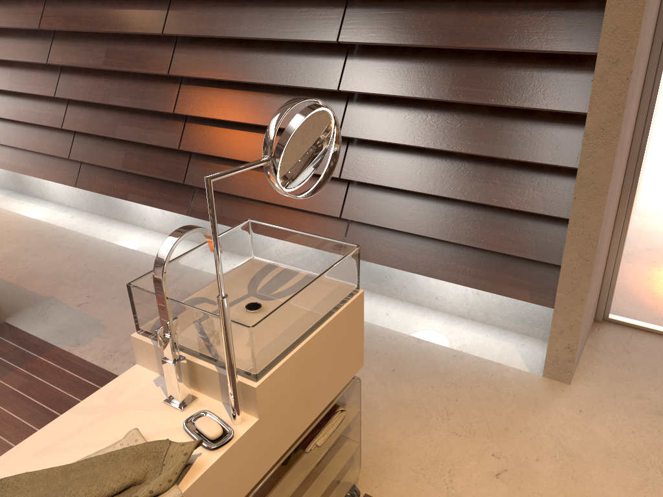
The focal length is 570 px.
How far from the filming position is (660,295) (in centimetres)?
234

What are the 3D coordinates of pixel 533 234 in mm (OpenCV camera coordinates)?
(776, -53, 2203)

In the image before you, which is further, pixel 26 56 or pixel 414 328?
pixel 26 56

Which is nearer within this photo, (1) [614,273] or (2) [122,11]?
(1) [614,273]

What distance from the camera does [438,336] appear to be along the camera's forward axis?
100 inches

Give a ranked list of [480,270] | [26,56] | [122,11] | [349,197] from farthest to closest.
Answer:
[26,56] → [122,11] → [349,197] → [480,270]

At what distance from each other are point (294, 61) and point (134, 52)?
101 centimetres

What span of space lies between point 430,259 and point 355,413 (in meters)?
1.07

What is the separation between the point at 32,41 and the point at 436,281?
9.02 feet

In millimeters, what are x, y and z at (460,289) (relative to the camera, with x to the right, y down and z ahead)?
(588, 188, 2627)

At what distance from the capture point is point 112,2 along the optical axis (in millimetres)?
2954

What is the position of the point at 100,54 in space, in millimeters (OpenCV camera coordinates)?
(-1248, -1046, 3096)

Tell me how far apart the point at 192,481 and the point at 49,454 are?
29cm

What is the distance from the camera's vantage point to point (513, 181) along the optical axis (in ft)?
7.11

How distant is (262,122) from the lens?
2644 millimetres

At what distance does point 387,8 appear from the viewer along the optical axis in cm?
219

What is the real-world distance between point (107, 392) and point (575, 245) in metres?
1.50

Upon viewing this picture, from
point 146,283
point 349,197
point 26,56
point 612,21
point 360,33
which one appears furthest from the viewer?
point 26,56

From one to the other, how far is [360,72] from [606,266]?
50.9 inches

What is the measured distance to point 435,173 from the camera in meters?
2.32

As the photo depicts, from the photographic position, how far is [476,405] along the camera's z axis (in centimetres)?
204

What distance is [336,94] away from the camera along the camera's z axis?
2474 millimetres
